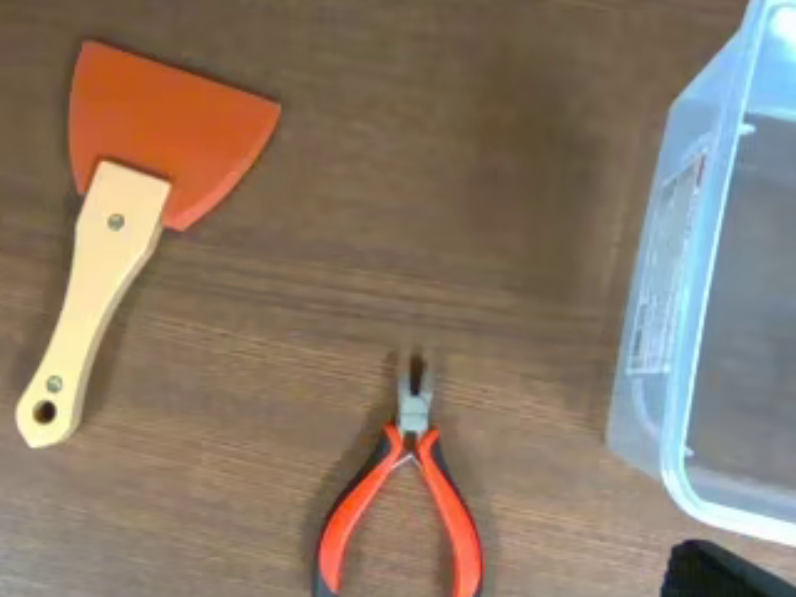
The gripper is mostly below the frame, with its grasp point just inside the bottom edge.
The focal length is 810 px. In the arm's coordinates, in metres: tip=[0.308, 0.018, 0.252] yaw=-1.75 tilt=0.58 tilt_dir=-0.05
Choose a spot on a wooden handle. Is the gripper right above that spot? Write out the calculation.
Wooden handle: pixel (123, 205)
Going straight down, the gripper lands at: (330, 447)
Gap right in the picture ≈ -0.091 m
Gap up in the picture ≈ 0.105 m
Picture right, in the arm's axes = (cos(yaw), sin(yaw)) = (cos(-1.75), sin(-1.75)) = (-0.178, -0.984)
Picture up, in the arm's axes = (-sin(yaw), cos(yaw)) = (0.984, -0.178)
Move = gap right × picture right + gap up × picture up = -0.091 × (-0.178, -0.984) + 0.105 × (0.984, -0.178) = (0.120, 0.071) m
New position = tip + move = (0.308, 0.018) + (0.120, 0.071) = (0.428, 0.089) m
Distance to move = √(0.120² + 0.071²) = 0.139 m
Lined up (within 0.02 m)? 0.139 ≥ 0.02, so no
